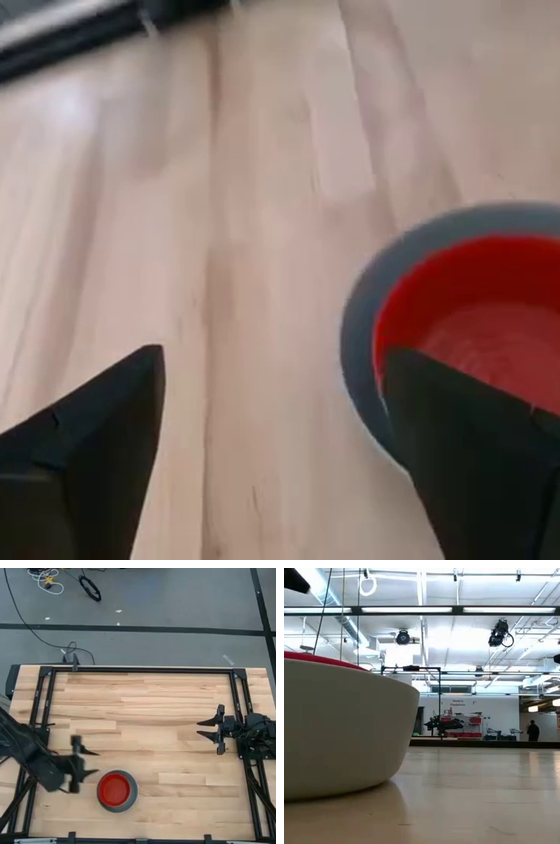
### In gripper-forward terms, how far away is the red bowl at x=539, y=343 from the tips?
0.117 m.

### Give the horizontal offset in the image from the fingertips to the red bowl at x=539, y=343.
0.135 m to the right.

